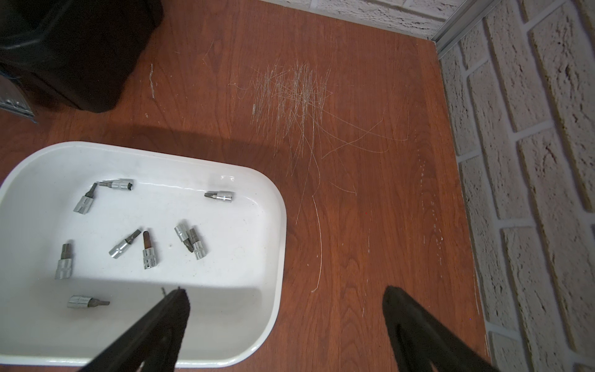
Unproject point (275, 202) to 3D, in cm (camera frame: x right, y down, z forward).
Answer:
(-1.3, 1.9, 22.0)

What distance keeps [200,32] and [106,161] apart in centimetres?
22.9

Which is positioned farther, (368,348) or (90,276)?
(368,348)

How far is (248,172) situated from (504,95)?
0.428 m

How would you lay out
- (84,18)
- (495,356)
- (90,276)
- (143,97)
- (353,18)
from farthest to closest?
(353,18)
(495,356)
(143,97)
(90,276)
(84,18)

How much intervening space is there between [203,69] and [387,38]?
0.342 meters

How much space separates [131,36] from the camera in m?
0.262

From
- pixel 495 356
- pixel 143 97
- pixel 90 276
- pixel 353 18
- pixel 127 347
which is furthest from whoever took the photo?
pixel 353 18

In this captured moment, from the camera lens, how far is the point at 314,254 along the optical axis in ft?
0.902

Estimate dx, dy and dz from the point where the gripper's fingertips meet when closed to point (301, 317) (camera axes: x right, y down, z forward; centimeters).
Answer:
(1.7, 10.3, 16.0)

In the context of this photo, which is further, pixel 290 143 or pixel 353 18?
pixel 353 18

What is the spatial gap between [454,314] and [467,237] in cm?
11.0

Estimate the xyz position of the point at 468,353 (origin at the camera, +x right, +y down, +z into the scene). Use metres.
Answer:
(0.053, 0.046, 0.061)

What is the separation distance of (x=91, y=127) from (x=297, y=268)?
30.5 cm

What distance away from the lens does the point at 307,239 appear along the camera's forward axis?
0.277 m

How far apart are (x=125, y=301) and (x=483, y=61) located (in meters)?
0.633

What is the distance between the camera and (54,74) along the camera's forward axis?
193mm

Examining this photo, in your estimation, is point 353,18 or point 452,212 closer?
point 452,212

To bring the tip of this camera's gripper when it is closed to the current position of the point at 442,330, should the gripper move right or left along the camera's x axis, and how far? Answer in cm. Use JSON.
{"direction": "right", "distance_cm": 5.1}

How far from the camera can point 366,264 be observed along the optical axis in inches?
11.21

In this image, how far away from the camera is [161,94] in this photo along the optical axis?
28.6 centimetres

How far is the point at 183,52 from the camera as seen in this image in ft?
1.011

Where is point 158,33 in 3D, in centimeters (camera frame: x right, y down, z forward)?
(-19.0, -20.6, 30.7)

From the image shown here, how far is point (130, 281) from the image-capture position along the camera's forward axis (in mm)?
227

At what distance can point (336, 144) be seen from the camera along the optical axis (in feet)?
1.048

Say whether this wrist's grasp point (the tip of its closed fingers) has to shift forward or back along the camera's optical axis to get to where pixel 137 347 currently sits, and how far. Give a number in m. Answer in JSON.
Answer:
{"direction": "back", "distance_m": 0.031}

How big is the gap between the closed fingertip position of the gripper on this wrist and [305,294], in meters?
0.186
